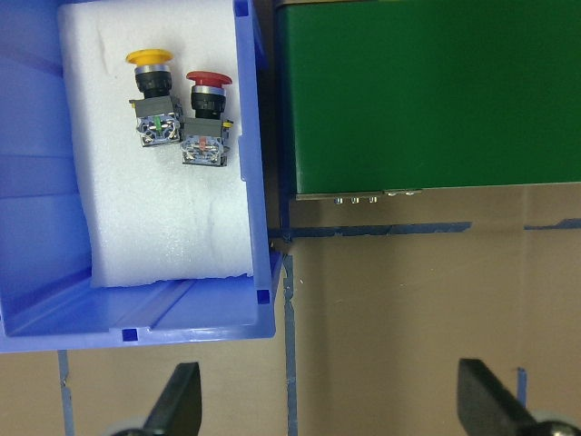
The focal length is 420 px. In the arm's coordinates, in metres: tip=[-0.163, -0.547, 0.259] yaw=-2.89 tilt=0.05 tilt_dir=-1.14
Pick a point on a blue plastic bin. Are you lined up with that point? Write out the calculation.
Blue plastic bin: at (51, 308)
Going straight down, the gripper lands at: (309, 258)
Offset right in the picture ≈ -0.219 m
Offset up in the picture ≈ -0.023 m
Picture right, in the arm's axes = (cos(yaw), sin(yaw)) = (cos(-2.89), sin(-2.89)) = (-0.969, -0.249)
Picture up, in the arm's axes = (-sin(yaw), cos(yaw)) = (0.249, -0.969)
Move = offset right × picture right + offset up × picture up = -0.219 × (-0.969, -0.249) + (-0.023) × (0.249, -0.969) = (0.206, 0.077) m
Target = tip + move = (-0.163, -0.547) + (0.206, 0.077) = (0.043, -0.470) m
Distance to move = √(0.206² + 0.077²) = 0.220 m
Lined up (within 0.02 m)? 0.220 ≥ 0.02, so no
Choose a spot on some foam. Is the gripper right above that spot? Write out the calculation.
Foam: at (166, 220)
Going straight down, the gripper lands at: (309, 258)
Offset right in the picture ≈ -0.133 m
Offset up in the picture ≈ 0.046 m
Picture right, in the arm's axes = (cos(yaw), sin(yaw)) = (cos(-2.89), sin(-2.89)) = (-0.969, -0.249)
Picture up, in the arm's axes = (-sin(yaw), cos(yaw)) = (0.249, -0.969)
Move = offset right × picture right + offset up × picture up = -0.133 × (-0.969, -0.249) + 0.046 × (0.249, -0.969) = (0.140, -0.011) m
Target = tip + move = (-0.163, -0.547) + (0.140, -0.011) = (-0.023, -0.558) m
Distance to move = √(0.140² + (-0.011)²) = 0.140 m
Lined up (within 0.02 m)? 0.140 ≥ 0.02, so no
